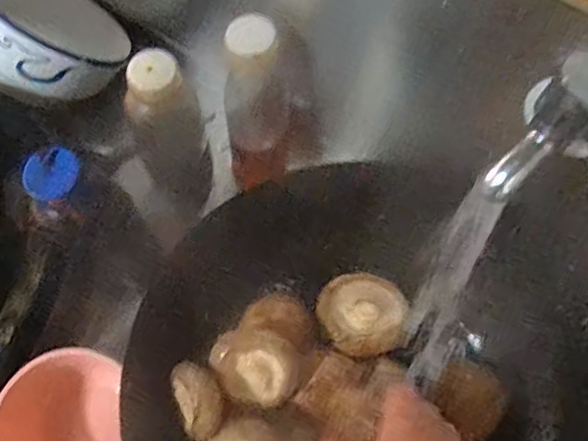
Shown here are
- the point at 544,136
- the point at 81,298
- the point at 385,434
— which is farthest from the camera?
the point at 81,298

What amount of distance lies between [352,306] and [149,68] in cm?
25.1

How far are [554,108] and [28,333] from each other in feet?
1.39

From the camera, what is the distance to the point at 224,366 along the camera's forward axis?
0.45m

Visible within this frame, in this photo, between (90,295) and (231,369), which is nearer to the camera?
(231,369)

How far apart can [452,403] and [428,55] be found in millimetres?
296

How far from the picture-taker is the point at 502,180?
0.31 m

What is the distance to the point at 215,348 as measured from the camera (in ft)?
1.47

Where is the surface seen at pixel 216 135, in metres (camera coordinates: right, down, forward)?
(-0.083, -0.091, 0.614)

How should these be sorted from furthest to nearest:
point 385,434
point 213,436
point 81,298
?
1. point 81,298
2. point 213,436
3. point 385,434

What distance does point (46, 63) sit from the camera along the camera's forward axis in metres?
0.51

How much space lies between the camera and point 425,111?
55.4 cm

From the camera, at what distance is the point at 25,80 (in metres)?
0.52

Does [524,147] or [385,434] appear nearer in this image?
[524,147]

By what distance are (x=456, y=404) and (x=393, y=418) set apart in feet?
0.30

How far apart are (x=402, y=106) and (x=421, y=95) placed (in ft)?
0.06

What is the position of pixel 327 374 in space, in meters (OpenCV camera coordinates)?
(0.024, 0.119, 0.459)

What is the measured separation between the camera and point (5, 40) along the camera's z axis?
496 mm

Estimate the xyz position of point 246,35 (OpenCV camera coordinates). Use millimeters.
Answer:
(-35, -135, 420)

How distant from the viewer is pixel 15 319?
46.5cm

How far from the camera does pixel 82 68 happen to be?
21.15 inches

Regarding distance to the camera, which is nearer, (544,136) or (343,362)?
(544,136)

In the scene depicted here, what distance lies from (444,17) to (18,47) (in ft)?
1.25
